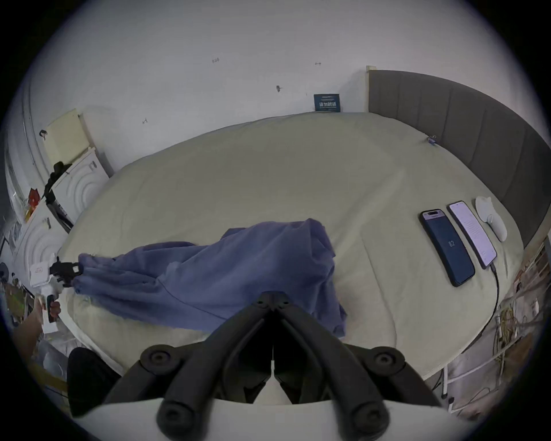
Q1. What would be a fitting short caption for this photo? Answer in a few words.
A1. Purple cloth stretched across a bed

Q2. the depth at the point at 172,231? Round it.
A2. ~28 centimeters

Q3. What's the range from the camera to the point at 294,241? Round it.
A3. ~12 centimeters

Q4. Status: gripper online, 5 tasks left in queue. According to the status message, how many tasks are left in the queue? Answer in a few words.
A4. 5 tasks

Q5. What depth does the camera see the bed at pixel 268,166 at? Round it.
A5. ~40 centimeters

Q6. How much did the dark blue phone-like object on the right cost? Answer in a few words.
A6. Can't tell from the photo

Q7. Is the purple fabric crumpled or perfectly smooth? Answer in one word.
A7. Crumpled

